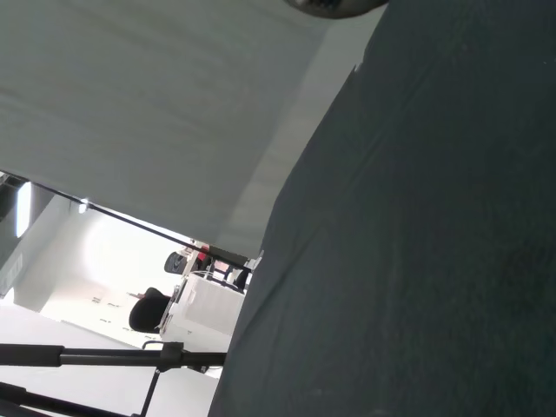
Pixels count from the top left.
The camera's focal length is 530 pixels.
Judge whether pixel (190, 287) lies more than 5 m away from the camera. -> No.
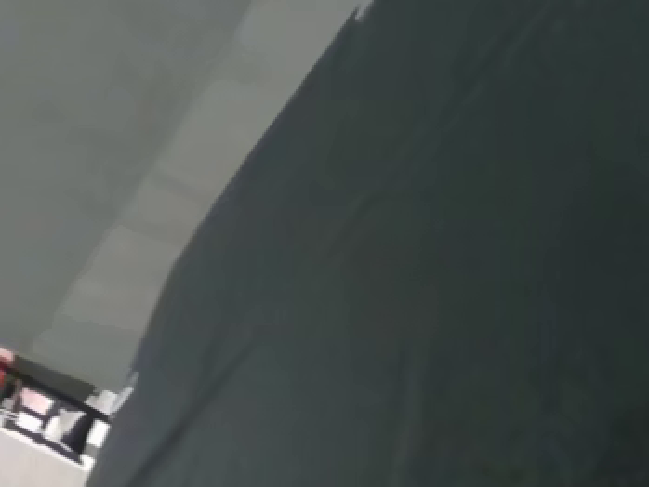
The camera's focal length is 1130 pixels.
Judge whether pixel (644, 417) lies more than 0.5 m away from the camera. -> No.
